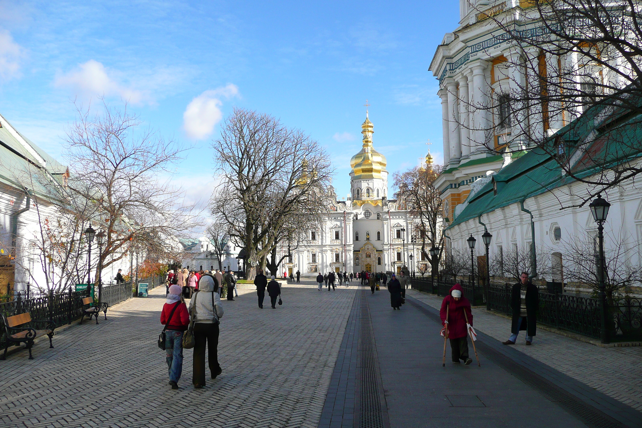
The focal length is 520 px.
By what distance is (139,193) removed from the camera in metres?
20.2

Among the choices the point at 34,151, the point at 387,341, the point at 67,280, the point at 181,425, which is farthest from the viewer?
the point at 34,151

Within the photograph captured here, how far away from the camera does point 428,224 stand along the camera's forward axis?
5506 centimetres

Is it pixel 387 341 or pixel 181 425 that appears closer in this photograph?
pixel 181 425

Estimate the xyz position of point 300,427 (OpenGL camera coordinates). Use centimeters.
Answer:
(-22, -233, -568)

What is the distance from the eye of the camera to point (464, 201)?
3622 cm

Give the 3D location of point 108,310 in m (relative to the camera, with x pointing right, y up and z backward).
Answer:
(-8.16, -3.71, -20.03)

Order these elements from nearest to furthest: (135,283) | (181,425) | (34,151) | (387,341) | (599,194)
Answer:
(181,425), (599,194), (387,341), (34,151), (135,283)

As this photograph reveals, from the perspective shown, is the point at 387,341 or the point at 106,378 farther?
the point at 387,341

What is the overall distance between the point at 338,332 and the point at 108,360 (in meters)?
6.08

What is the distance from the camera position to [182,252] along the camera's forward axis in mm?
23156

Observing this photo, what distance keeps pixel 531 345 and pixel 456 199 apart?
29.0 m

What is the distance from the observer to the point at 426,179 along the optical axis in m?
48.8

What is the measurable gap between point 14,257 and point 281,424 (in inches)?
630

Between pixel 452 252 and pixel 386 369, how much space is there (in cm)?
2761

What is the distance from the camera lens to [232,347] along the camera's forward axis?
11180mm

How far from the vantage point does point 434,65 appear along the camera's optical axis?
4325 cm

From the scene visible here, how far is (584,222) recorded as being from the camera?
16172mm

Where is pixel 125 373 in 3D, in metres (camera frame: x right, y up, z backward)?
(-3.21, -2.62, -8.55)

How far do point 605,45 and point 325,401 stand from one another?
6.39m

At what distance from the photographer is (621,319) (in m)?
10.4

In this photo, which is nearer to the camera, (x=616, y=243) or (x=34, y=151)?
(x=616, y=243)

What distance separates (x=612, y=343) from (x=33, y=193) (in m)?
16.0
